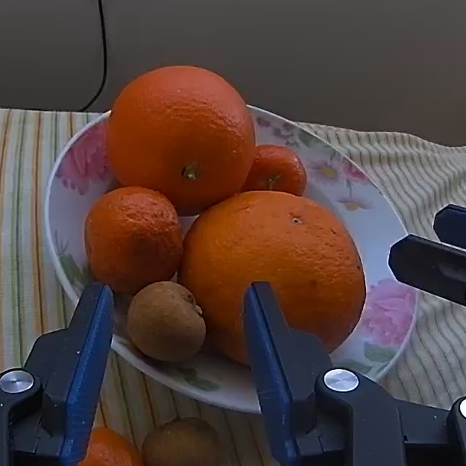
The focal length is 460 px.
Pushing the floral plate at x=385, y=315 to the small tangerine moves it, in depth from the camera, closer
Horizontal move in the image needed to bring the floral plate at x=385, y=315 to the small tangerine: left.
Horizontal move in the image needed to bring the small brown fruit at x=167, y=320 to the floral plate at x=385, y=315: right.
